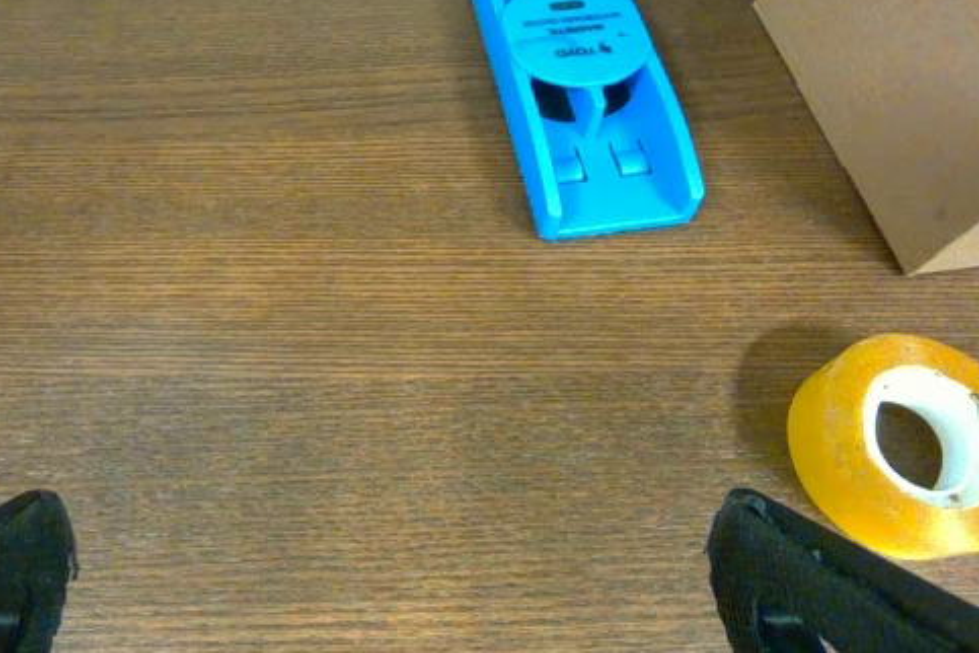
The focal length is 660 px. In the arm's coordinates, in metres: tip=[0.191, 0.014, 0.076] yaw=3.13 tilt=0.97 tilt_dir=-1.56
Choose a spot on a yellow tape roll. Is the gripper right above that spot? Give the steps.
Yellow tape roll: at (971, 514)
Spot straight below the gripper: (408, 583)
Gap right in the image ~ 0.139 m
Gap up in the image ~ 0.014 m
Image right, in the arm's axes = (cos(yaw), sin(yaw)) = (cos(3.13), sin(3.13)) = (-1.000, 0.012)
Image up, in the arm's axes = (-sin(yaw), cos(yaw)) = (-0.012, -1.000)
Move = gap right * image right + gap up * image up = 0.139 * (-1.000, 0.012) + 0.014 * (-0.012, -1.000) = (-0.139, -0.012) m
Target = tip + move = (0.191, 0.014) + (-0.139, -0.012) = (0.052, 0.002) m
Distance to move = sqrt((-0.139)**2 + (-0.012)**2) = 0.140 m
Lined up (within 0.02 m)? 0.140 >= 0.02, so no
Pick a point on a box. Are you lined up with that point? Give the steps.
Box: at (898, 5)
Spot straight below the gripper: (408, 583)
Gap right in the image ~ 0.150 m
Gap up in the image ~ 0.155 m
Image right, in the arm's axes = (cos(yaw), sin(yaw)) = (cos(3.13), sin(3.13)) = (-1.000, 0.012)
Image up, in the arm's axes = (-sin(yaw), cos(yaw)) = (-0.012, -1.000)
Move = gap right * image right + gap up * image up = 0.150 * (-1.000, 0.012) + 0.155 * (-0.012, -1.000) = (-0.152, -0.153) m
Target = tip + move = (0.191, 0.014) + (-0.152, -0.153) = (0.039, -0.139) m
Distance to move = sqrt((-0.152)**2 + (-0.153)**2) = 0.216 m
Lined up (within 0.02 m)? 0.216 >= 0.02, so no
